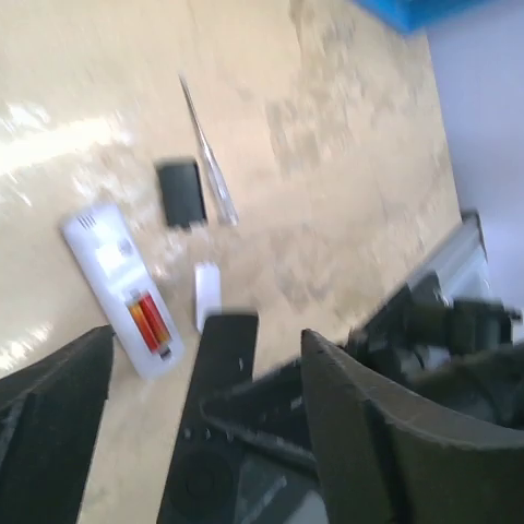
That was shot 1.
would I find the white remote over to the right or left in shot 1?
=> Left.
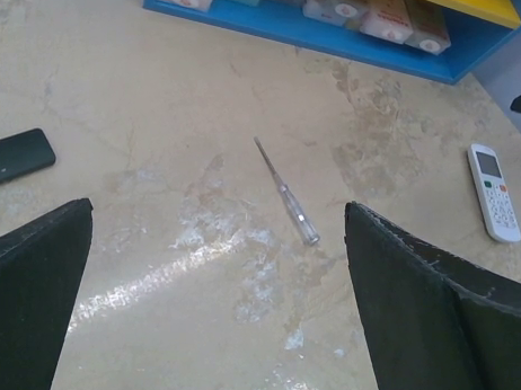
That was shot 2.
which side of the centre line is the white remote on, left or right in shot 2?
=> Right.
